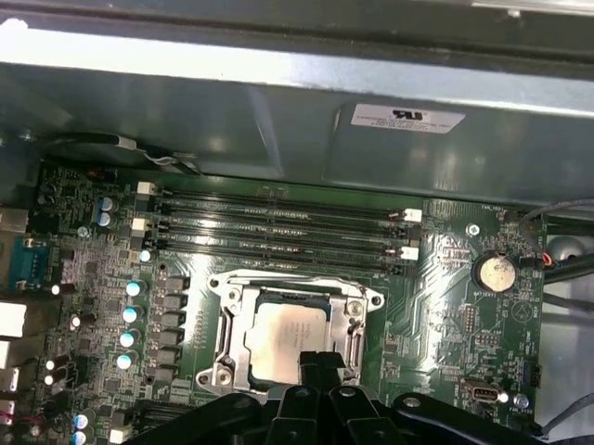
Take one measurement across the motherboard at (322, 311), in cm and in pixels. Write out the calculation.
Real size ≈ 28.3 cm
Edges: (62, 304), (539, 318)
Size in pixels = √((539 - 62)² + (318 - 304)²) = 477 px
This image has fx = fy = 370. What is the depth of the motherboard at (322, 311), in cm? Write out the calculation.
Distance from the camera = focal length × real size / size in pixels = 370 × 28.3 / 477 = 22.0 cm
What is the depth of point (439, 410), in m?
0.103
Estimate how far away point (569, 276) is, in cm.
22.3
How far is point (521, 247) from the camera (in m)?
0.215
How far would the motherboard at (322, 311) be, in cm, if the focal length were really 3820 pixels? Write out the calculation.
Distance from the camera = focal length × real size / size in pixels = 3820 × 28.3 / 477 = 226.6 cm
